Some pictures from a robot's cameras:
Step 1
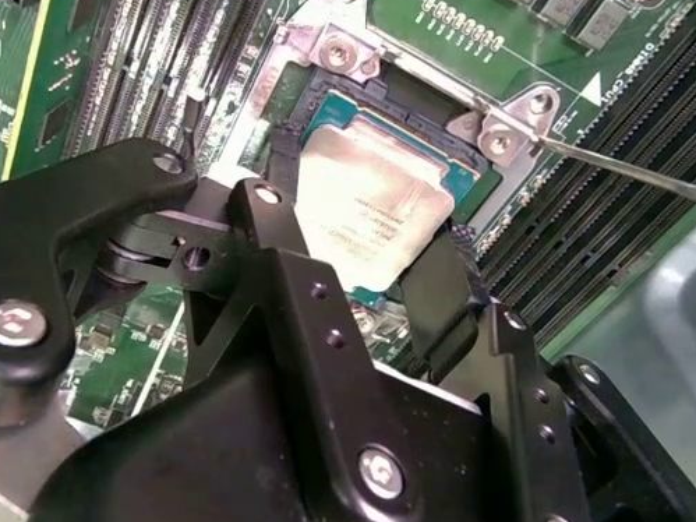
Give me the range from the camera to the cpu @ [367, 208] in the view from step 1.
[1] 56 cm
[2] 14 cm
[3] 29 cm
2

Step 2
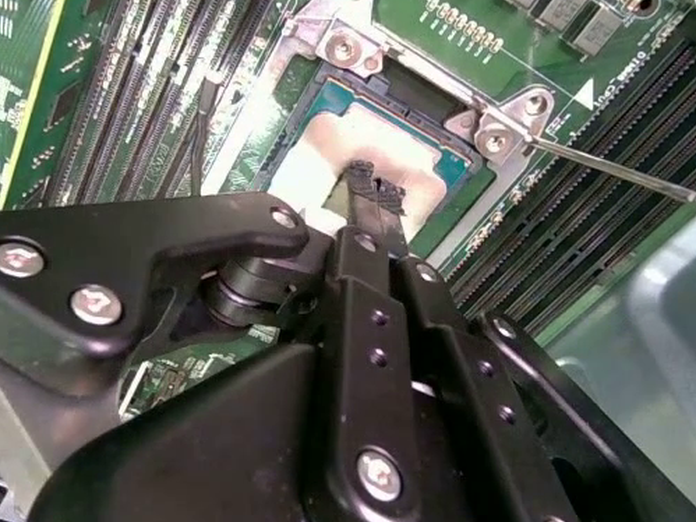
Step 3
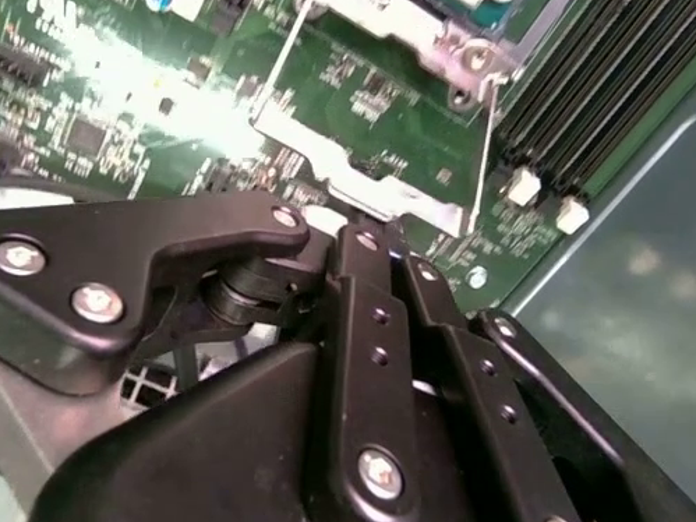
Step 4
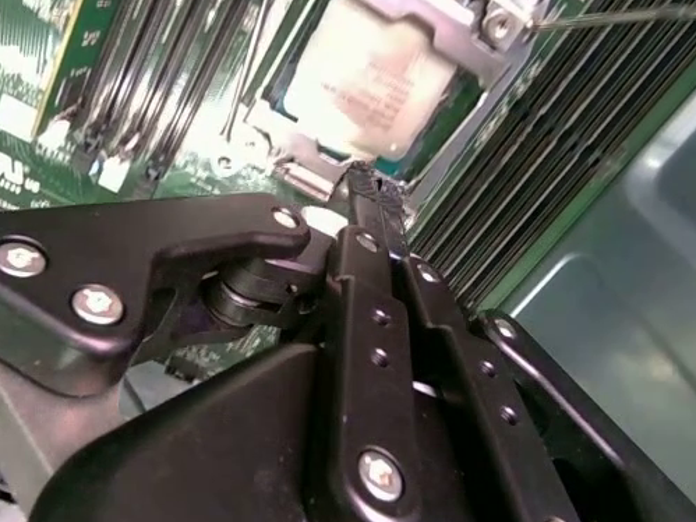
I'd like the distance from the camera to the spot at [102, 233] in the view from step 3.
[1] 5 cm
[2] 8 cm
2

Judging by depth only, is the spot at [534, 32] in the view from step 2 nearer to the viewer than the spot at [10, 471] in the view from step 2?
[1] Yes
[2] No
2

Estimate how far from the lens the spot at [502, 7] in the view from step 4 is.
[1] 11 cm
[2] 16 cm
2

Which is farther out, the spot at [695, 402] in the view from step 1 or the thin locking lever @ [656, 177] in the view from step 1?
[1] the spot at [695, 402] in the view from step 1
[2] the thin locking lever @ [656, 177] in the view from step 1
1

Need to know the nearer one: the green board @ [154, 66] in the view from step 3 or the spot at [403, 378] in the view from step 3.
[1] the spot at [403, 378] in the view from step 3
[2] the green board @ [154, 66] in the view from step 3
1

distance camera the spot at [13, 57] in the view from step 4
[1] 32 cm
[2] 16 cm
2

